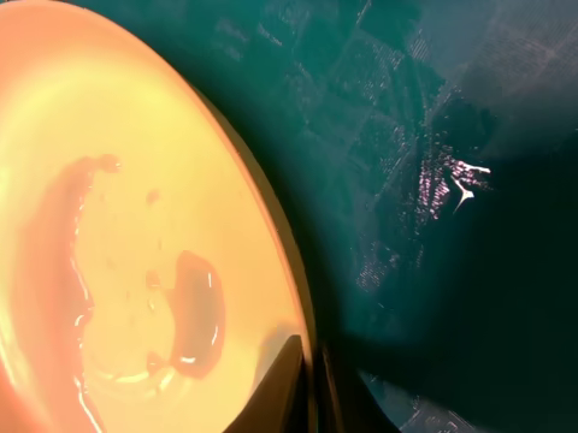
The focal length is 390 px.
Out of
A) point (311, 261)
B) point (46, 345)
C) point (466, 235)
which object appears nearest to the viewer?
point (466, 235)

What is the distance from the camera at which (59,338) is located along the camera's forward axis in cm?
15.7

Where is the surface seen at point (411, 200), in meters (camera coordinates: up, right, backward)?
(0.004, 0.028, -0.087)

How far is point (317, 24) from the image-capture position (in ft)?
0.306

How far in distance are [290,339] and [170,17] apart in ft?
0.318

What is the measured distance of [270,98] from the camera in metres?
0.102

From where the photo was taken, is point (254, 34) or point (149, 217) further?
point (149, 217)

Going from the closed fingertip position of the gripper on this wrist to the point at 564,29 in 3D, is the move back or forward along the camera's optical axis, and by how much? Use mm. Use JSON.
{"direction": "back", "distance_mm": 26}

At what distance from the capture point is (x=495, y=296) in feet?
0.266

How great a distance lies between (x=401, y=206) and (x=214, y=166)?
1.99 inches

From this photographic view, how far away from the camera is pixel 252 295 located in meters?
0.107

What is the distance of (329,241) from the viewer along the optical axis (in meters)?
0.099

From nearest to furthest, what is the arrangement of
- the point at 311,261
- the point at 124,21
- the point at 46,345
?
the point at 311,261, the point at 124,21, the point at 46,345

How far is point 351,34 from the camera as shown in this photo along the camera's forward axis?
8.9 centimetres

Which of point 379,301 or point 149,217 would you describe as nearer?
point 379,301

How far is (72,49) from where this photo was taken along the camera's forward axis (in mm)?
125

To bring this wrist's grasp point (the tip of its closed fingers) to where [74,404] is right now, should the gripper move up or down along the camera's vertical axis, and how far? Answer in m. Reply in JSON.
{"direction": "down", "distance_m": 0.040}

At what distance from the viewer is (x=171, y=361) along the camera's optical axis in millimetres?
128

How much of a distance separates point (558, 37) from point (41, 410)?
214mm

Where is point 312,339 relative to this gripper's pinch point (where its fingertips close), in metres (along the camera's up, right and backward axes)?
(0.003, 0.001, -0.003)

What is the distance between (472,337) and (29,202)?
0.159 metres

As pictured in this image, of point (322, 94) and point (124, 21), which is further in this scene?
point (124, 21)

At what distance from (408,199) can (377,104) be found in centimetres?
2.3

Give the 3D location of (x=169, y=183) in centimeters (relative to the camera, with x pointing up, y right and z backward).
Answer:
(1.0, -3.5, -11.6)

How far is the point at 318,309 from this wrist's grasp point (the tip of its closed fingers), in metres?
0.013

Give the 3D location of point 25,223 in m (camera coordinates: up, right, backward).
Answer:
(-0.003, -0.101, -0.156)

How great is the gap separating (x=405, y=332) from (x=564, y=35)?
0.229 feet
